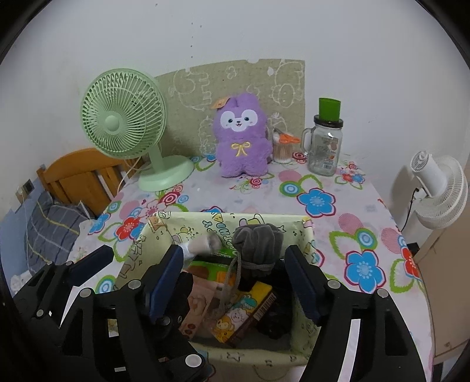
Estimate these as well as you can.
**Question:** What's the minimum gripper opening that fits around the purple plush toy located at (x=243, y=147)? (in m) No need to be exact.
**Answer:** Looks like 0.12 m.

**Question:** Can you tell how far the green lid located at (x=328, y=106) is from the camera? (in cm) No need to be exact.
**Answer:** It's 31 cm away.

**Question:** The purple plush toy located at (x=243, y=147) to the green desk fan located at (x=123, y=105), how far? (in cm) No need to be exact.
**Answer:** Straight line: 28 cm.

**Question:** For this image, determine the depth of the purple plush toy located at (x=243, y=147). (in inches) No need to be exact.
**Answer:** The camera is 16 in from the purple plush toy located at (x=243, y=147).

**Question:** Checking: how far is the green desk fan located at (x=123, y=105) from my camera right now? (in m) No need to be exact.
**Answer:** About 0.26 m from the camera.

